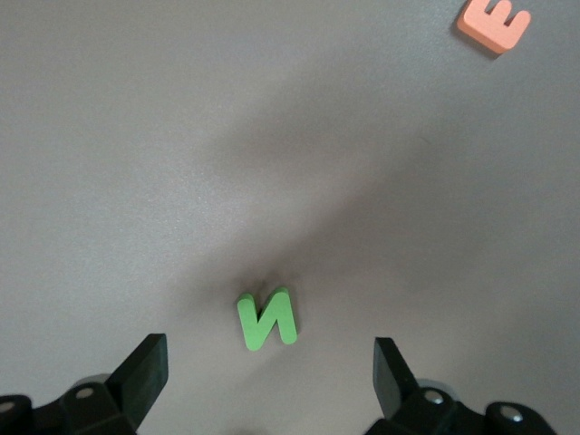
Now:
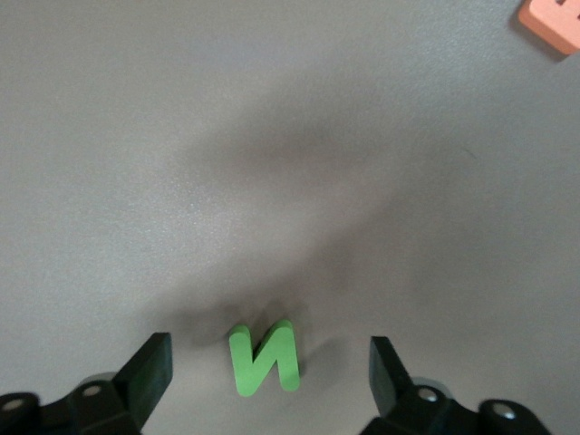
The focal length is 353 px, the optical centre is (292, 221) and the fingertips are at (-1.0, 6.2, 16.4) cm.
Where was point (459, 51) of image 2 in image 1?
[410, 56]
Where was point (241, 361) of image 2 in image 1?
[248, 322]
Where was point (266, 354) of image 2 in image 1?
[268, 315]
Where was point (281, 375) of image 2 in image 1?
[281, 332]
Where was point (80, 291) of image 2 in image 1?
[113, 274]
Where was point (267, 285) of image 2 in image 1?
[266, 260]
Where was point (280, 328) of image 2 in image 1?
[278, 293]
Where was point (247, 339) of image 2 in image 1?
[252, 304]
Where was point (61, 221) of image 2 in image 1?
[93, 218]
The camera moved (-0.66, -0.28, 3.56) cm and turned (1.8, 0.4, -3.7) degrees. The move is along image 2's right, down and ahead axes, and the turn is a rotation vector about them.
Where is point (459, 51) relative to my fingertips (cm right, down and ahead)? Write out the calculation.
Same point in image 1: (410, 56)
Lens distortion: small
Corrected for the turn = (410, 56) rotated by (-1.8, -0.4, 3.7) degrees = (416, 77)
Disparity in x = 416 - 459 = -43 px
Pixels from centre = 416 - 292 = 124 px
Depth = (focal length * move right - pixels from centre * move ahead) / disparity = (353 * (-0.66) - 124 * 3.56) / (-43) = (-232.98 - 441.44) / (-43) = -674.42 / (-43) = 15.7 cm
Right of the camera: about 7.5 cm
Down from the camera: about -7.7 cm
From the fingertips = (right, down, depth) - fingertips = (7.5, -7.7, 15.7) - (-1.0, 6.2, 16.4) = (8.5, -13.9, -0.7) cm
Between the fingers? no
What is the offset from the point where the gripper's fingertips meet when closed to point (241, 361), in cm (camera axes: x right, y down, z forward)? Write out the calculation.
Same point in image 1: (248, 322)
Lens distortion: small
Corrected for the turn = (248, 322) rotated by (-1.8, -0.4, 3.7) degrees = (238, 331)
Disparity in y = 331 - 361 = -30 px
Pixels from centre = 331 - 221 = 110 px
Depth = (focal length * move down - pixels from centre * move ahead) / disparity = (353 * (-0.28) - 110 * 3.56) / (-30) = (-98.84 - 391.6) / (-30) = -490.44 / (-30) = 16.3 cm
Right of the camera = (x - centre x) * depth / focal length = (241 - 292) * 16.3 / 353 = -2.4 cm
Down from the camera = (y - centre y) * depth / focal length = (361 - 221) * 16.3 / 353 = 6.5 cm
From the fingertips = (right, down, depth) - fingertips = (-2.4, 6.5, 16.3) - (-1.0, 6.2, 16.4) = (-1.4, 0.3, -0.1) cm
Between the fingers? yes
